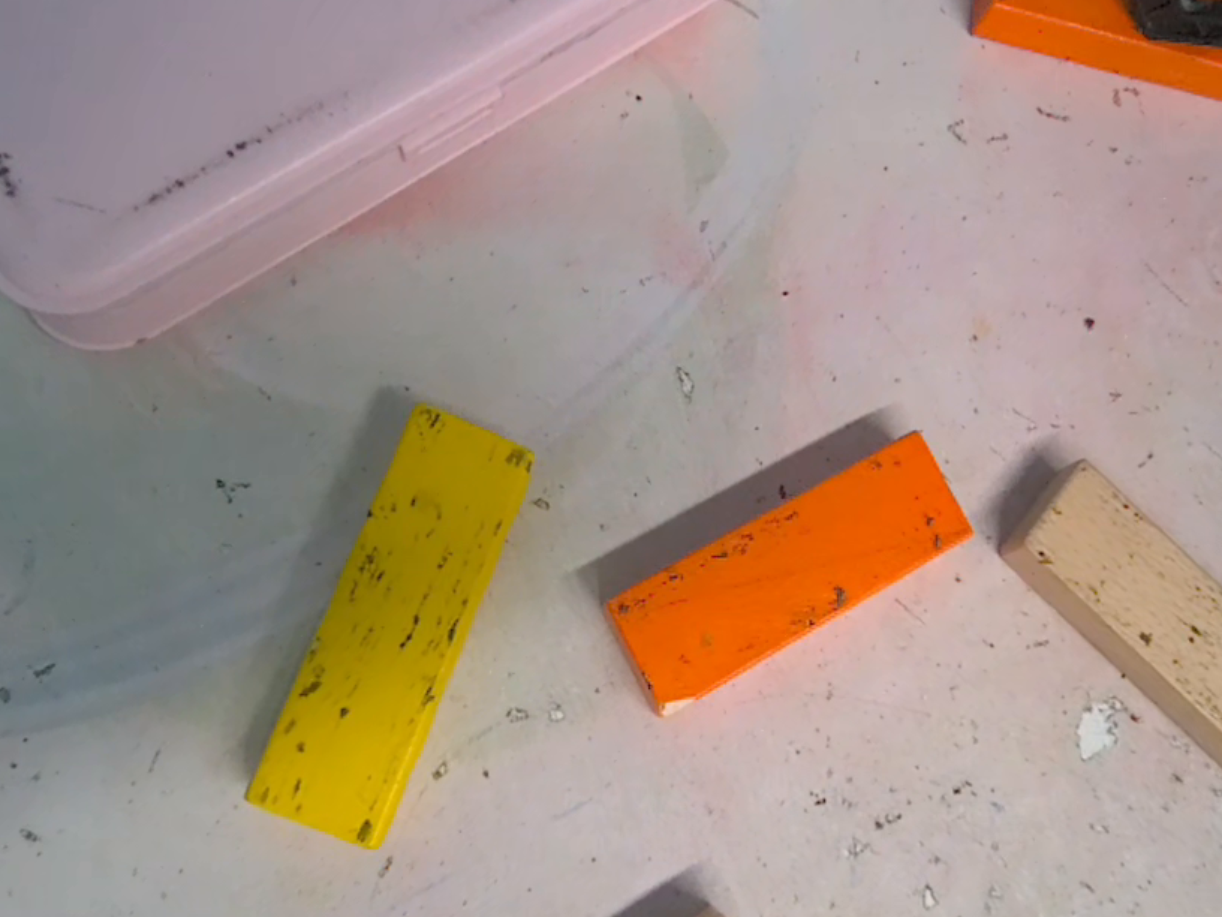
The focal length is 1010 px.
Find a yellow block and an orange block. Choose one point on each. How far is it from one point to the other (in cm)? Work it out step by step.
Yellow block: pixel (403, 606), depth ≈ 22.2 cm
Orange block: pixel (763, 588), depth ≈ 23.6 cm
Difference in the image plane ≈ 8.0 cm
Depth difference = 23.6 - 22.2 = 1.4 cm
Straight-line distance = √(difference in the image plane² + depth difference²) = √(8.0² + 1.4²) = 8.1 cm
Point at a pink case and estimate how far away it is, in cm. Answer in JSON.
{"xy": [193, 38], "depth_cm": 21.8}
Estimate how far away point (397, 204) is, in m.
0.250
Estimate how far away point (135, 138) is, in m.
0.213
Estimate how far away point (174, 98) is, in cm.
21.5
